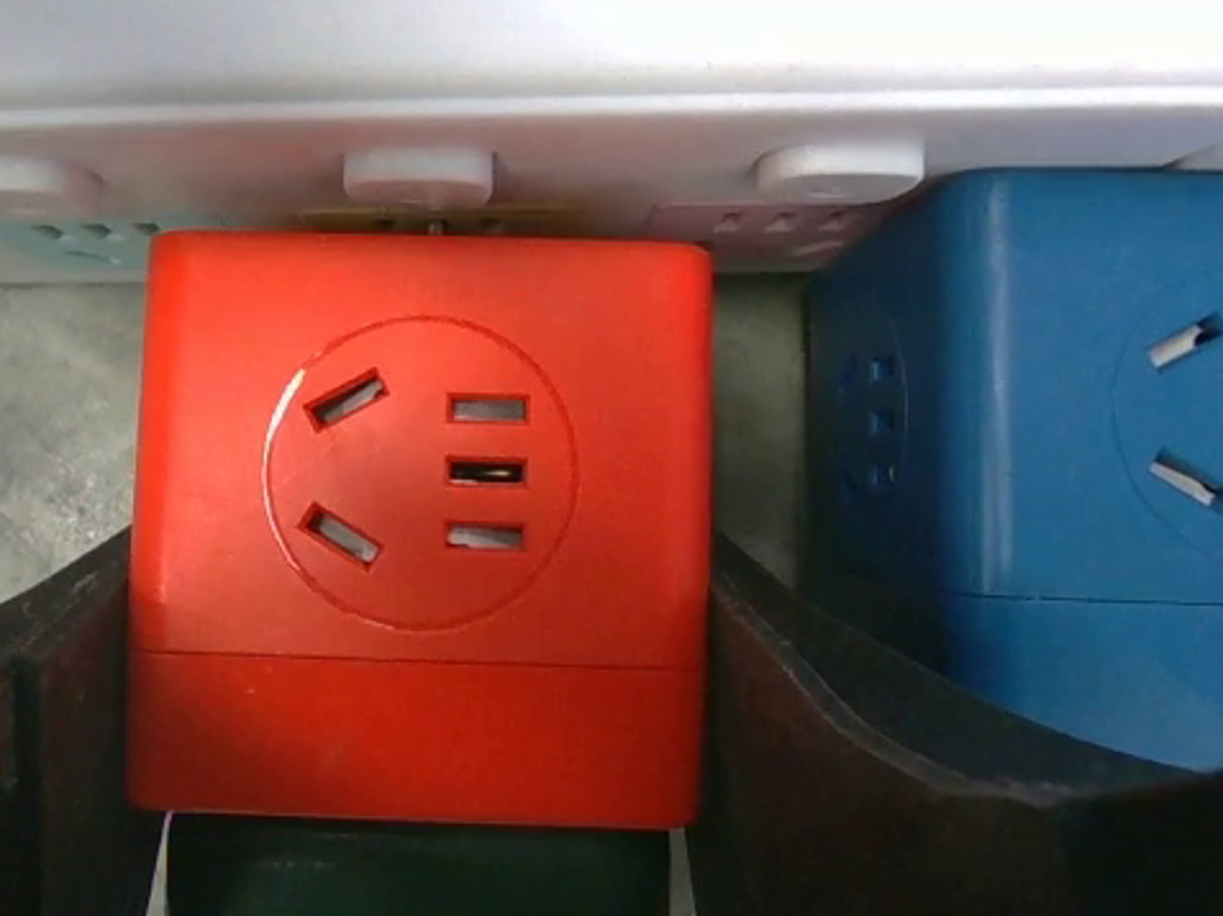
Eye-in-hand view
1. If the robot shifts sideways to the camera's right, does it go toward or away from the red adapter?
Away from.
2. If one sentence says the red adapter is not left of centre and another says the red adapter is not right of centre, which sentence is correct, the second or the first?
The second.
